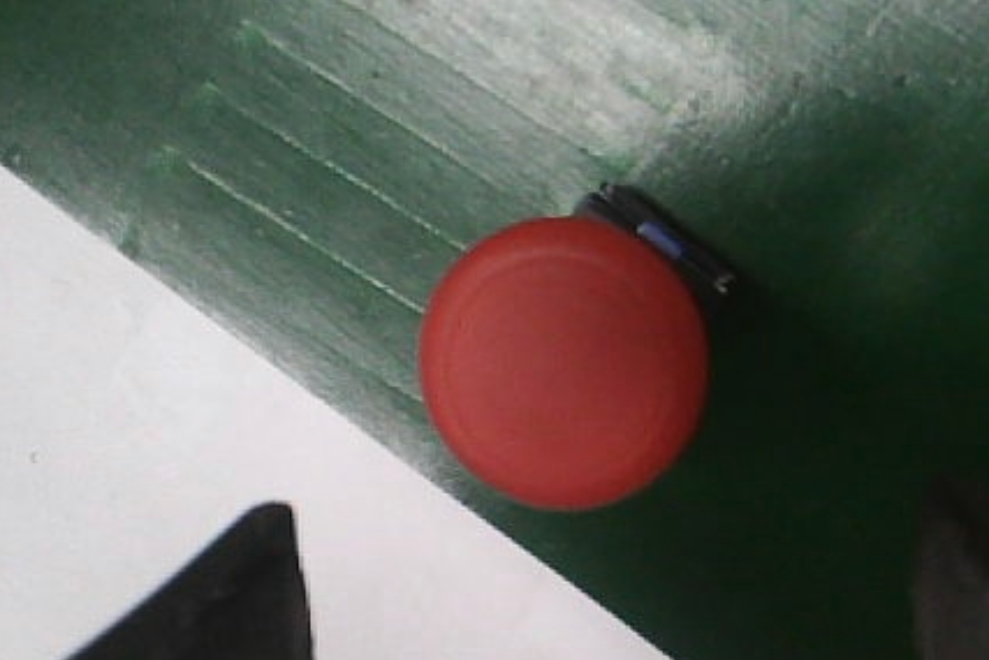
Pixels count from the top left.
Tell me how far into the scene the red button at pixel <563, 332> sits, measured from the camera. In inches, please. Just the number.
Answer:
5.8
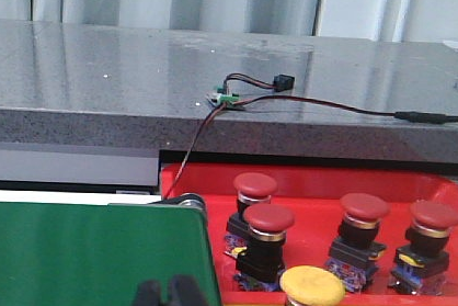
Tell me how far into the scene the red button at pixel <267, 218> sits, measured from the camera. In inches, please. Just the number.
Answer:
15.8
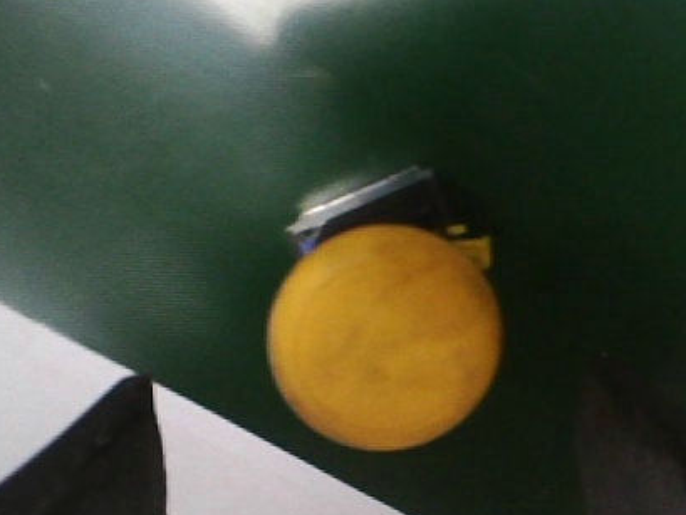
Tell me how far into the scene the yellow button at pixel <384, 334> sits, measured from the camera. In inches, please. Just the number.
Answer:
5.9
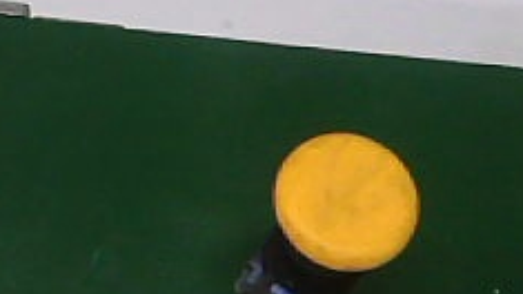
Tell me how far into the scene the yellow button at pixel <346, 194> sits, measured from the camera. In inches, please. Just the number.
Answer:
11.2
